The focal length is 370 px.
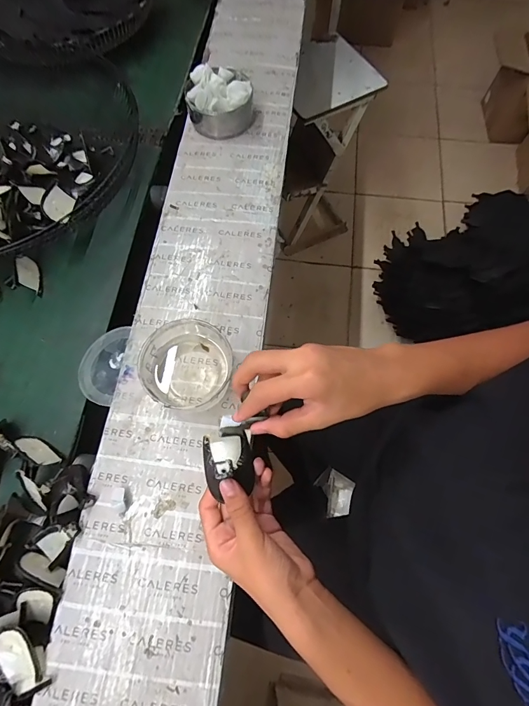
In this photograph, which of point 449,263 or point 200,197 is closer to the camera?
point 200,197

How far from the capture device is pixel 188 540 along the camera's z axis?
17.65 inches

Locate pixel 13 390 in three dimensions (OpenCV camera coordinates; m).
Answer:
(-0.371, 0.055, 0.547)

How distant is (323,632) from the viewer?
0.317m

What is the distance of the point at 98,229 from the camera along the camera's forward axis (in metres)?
0.647

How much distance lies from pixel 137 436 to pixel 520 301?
4.558 ft

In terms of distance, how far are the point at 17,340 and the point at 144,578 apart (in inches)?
15.66

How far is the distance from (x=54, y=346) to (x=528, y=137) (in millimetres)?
1907

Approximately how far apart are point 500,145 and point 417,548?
7.285 ft

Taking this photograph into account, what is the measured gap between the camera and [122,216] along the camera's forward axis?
2.128ft

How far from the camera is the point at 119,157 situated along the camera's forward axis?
644 millimetres

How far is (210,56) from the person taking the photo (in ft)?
2.626

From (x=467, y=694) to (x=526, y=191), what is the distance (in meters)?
2.019

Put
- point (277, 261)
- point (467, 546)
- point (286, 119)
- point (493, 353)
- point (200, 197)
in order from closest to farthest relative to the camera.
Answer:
point (467, 546) < point (493, 353) < point (200, 197) < point (286, 119) < point (277, 261)

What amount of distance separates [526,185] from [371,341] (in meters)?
1.018

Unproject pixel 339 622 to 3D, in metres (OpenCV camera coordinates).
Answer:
(0.067, 0.238, 0.327)

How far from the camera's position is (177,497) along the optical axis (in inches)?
18.37

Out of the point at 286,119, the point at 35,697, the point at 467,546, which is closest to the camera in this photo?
the point at 467,546

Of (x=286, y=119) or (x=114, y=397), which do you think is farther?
(x=286, y=119)

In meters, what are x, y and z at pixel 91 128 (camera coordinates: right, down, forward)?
(-0.330, -0.429, 0.709)

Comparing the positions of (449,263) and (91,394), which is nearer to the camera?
(91,394)

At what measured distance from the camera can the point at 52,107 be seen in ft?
2.257

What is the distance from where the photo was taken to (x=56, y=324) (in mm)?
580
